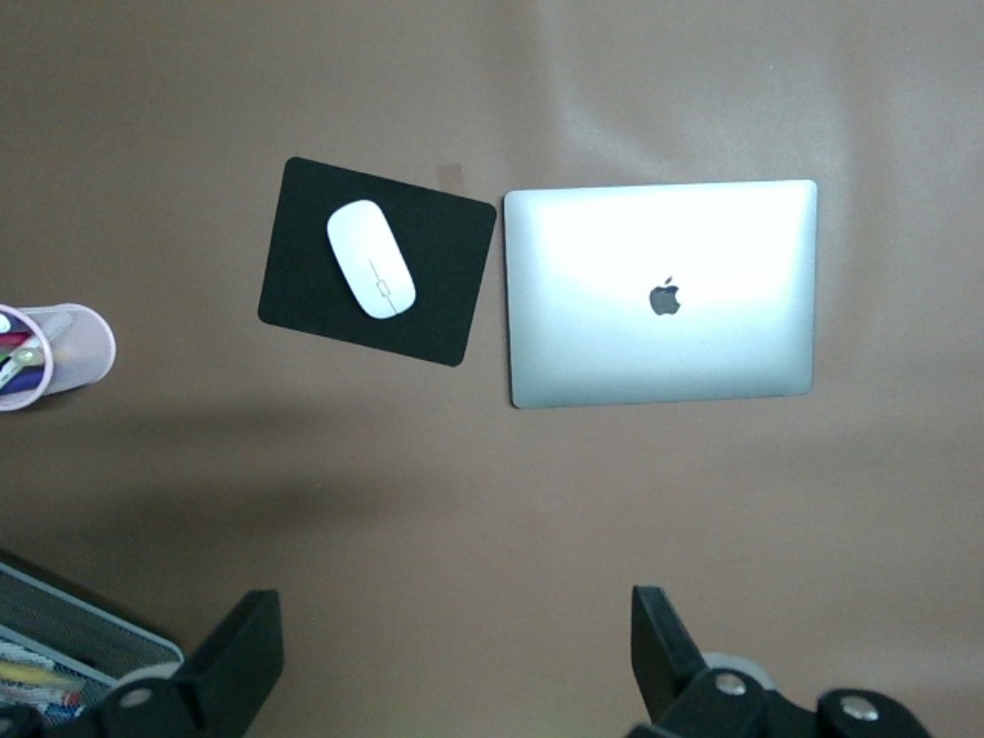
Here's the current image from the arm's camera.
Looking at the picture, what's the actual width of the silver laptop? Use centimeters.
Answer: 20.8 cm
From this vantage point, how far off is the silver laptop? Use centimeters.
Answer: 58.2 cm
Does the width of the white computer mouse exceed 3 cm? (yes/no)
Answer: Yes
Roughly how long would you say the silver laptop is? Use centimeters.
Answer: 30.2 cm
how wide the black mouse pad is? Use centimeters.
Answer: 20.4 cm
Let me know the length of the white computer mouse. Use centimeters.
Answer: 11.3 cm
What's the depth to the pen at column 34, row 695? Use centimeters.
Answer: 58.4 cm
